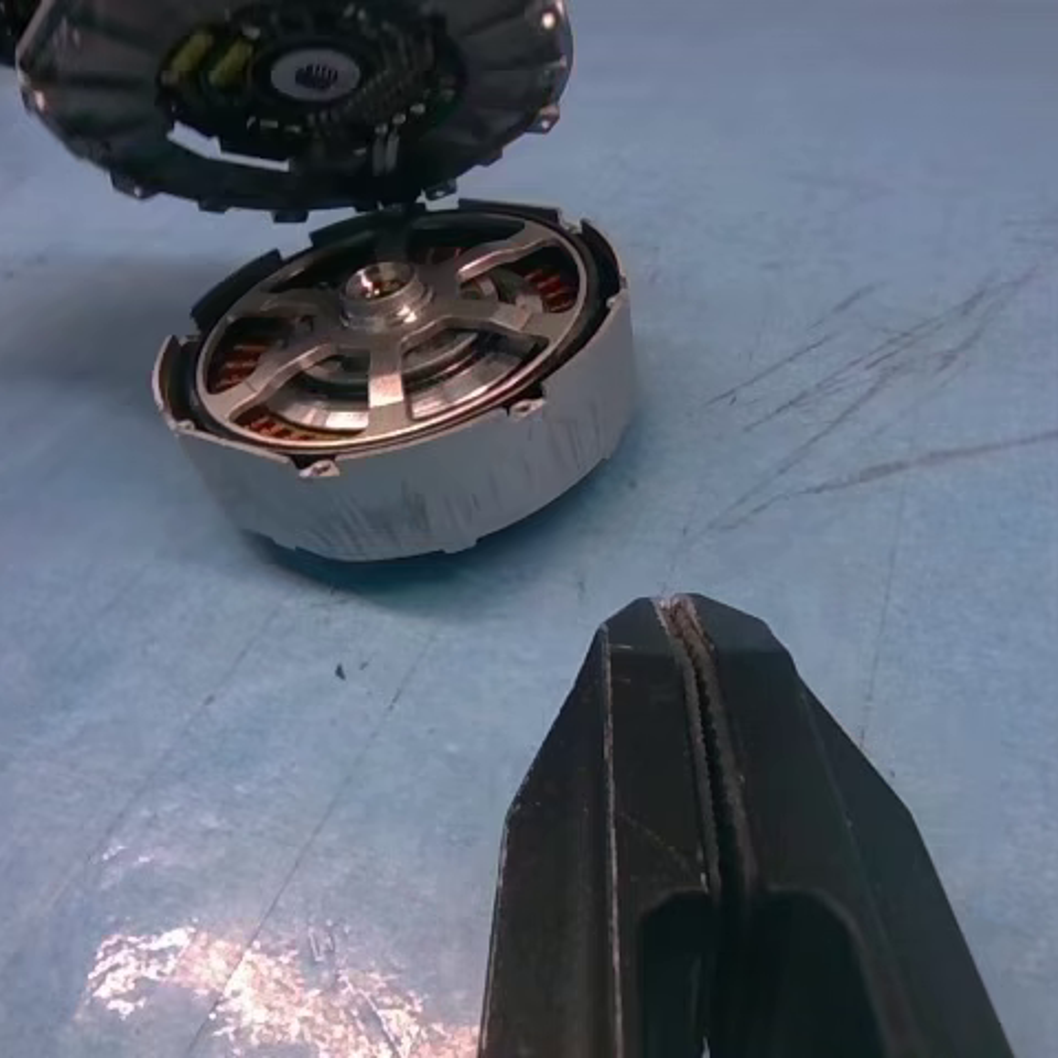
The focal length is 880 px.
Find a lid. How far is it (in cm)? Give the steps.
Position in the image: (292, 78)
Edges: (34, 110), (556, 110)
Span in the image = 556 - 34 = 522 px
Physical span ≈ 9.4 cm
Depth = focal length · physical span / span in the image = 880 · 9.4 / 522 = 15.8 cm
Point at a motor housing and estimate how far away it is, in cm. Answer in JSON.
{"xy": [422, 499], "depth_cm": 15.3}
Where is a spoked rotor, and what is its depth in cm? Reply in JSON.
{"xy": [384, 329], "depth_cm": 17.1}
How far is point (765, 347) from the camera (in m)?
0.209
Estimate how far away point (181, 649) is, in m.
0.165
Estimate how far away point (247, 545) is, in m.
0.184
